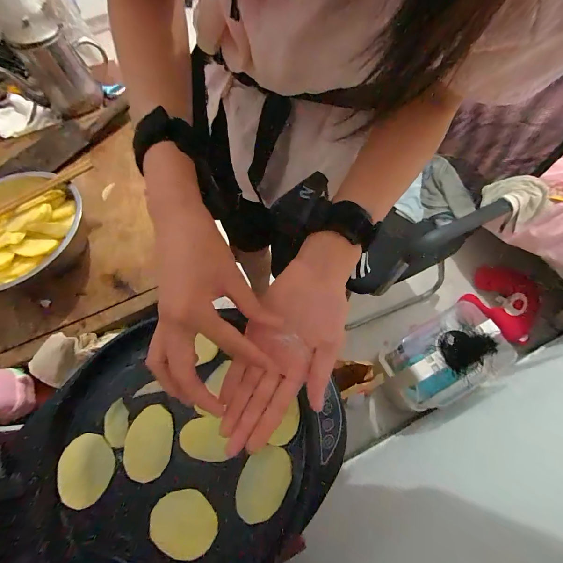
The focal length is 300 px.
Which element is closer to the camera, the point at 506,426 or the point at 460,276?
the point at 506,426

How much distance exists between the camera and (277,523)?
337 millimetres

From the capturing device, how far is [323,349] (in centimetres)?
24.7

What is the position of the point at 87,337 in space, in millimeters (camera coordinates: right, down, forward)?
(-286, 83, 440)

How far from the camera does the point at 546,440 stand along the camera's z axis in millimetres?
804

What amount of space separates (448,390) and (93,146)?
1.069 m

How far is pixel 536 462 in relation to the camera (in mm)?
798

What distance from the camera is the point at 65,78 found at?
63.6 centimetres

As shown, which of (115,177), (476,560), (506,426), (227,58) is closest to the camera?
(227,58)

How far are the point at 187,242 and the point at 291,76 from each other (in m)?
0.162

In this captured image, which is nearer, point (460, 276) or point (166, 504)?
point (166, 504)

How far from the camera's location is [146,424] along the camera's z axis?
0.381 metres

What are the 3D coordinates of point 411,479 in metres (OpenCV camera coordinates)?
(0.387, 0.589, 0.892)

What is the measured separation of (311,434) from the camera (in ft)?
1.213

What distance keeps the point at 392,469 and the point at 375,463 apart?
0.054 m

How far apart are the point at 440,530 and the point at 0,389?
0.994m

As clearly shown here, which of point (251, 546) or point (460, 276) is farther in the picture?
point (460, 276)

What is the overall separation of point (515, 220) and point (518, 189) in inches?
2.86

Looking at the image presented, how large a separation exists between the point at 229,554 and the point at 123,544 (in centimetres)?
11.7

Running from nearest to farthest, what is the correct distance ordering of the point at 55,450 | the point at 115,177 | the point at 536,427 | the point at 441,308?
the point at 55,450
the point at 115,177
the point at 536,427
the point at 441,308

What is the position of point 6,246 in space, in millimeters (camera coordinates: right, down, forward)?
(-418, -54, 455)

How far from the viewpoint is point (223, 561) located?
319 mm

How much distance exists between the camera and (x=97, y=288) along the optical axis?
0.482 m
